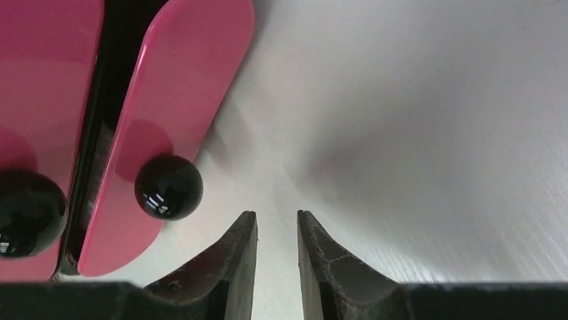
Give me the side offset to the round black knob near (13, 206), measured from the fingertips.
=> Roughly 81 mm to the left for the round black knob near (13, 206).
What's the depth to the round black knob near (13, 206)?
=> Maybe 112 mm.
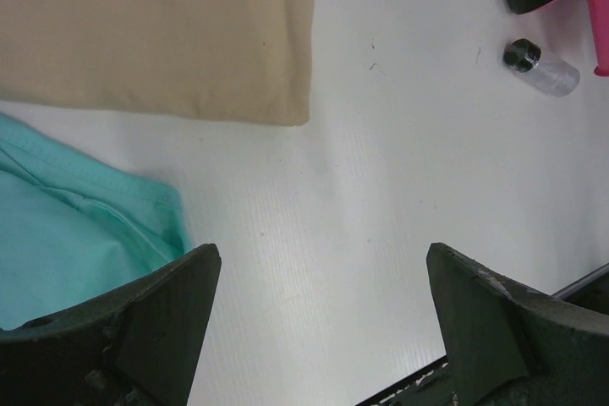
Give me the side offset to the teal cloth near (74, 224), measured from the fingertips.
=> Roughly 150 mm to the left for the teal cloth near (74, 224).
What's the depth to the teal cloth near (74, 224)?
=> Maybe 218 mm.
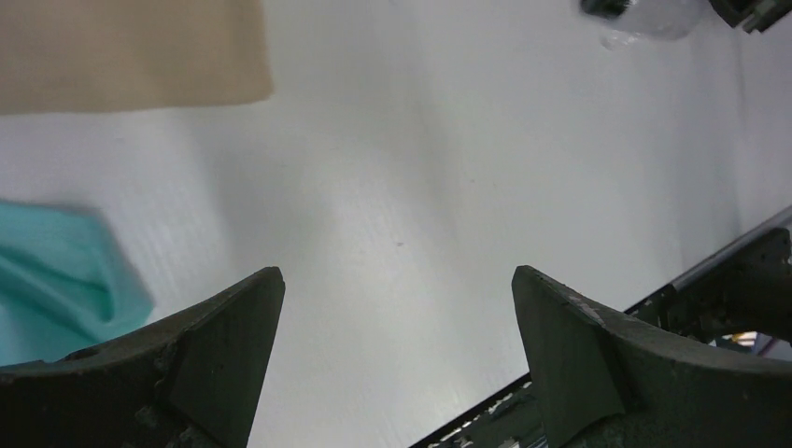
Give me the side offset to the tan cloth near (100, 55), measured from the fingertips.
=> Roughly 138 mm to the left for the tan cloth near (100, 55).
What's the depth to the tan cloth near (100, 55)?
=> Maybe 186 mm.
